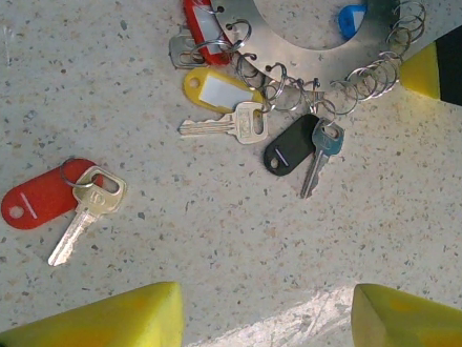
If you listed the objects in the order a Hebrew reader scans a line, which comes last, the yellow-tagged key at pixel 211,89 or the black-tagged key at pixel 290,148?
the yellow-tagged key
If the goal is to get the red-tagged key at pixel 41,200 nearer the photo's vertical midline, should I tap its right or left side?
left
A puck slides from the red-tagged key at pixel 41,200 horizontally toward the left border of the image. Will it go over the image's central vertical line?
no
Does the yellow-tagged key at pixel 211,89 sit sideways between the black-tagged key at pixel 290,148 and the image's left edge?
yes
